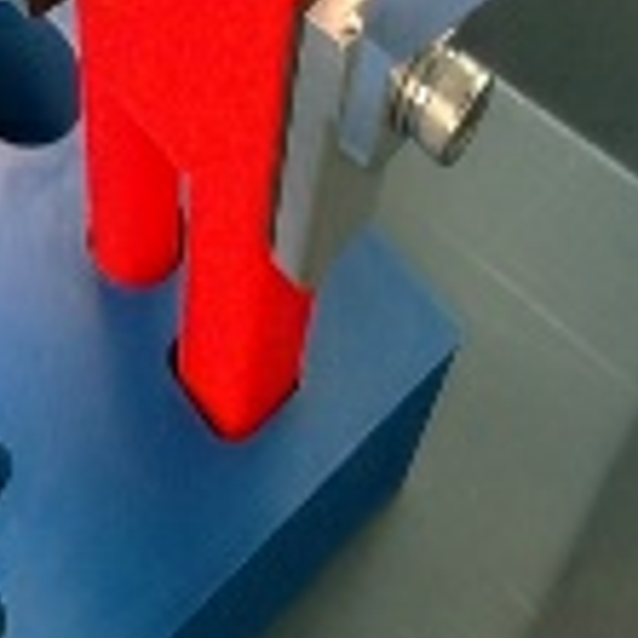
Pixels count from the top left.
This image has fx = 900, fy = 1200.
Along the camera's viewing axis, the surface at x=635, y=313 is 278 millimeters out.
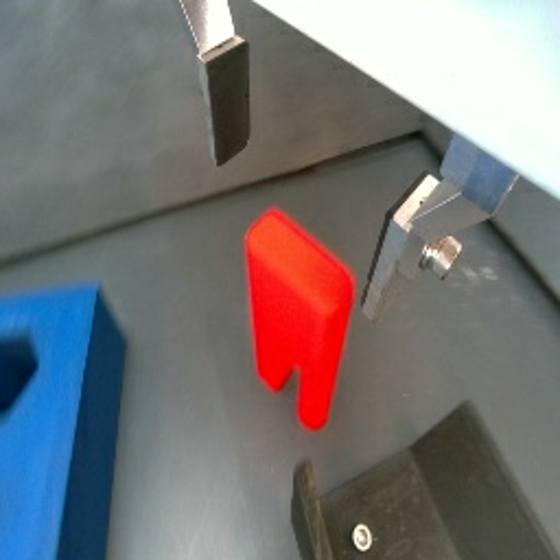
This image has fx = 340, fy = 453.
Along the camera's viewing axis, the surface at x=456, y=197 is 93 millimeters out.
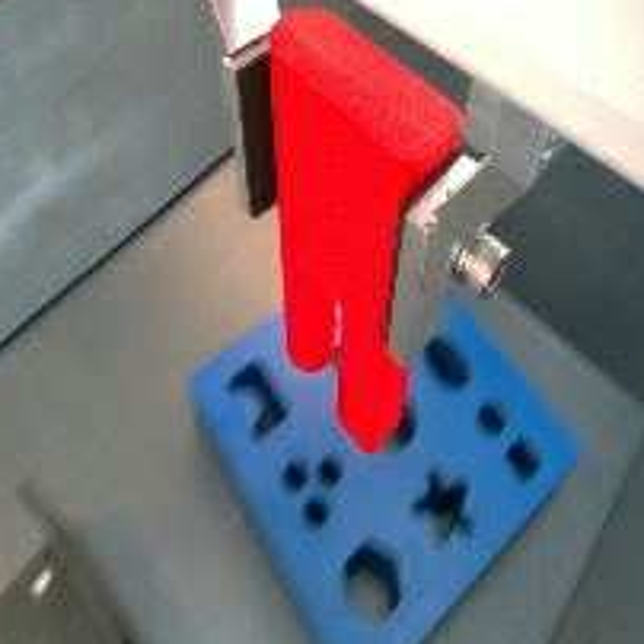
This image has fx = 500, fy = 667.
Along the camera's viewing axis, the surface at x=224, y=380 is 411 millimeters out.
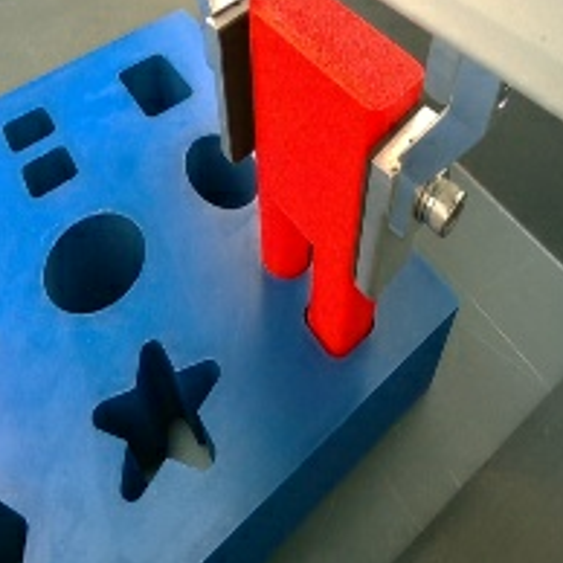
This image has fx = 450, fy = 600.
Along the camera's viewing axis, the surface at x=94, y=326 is 173 millimeters out.
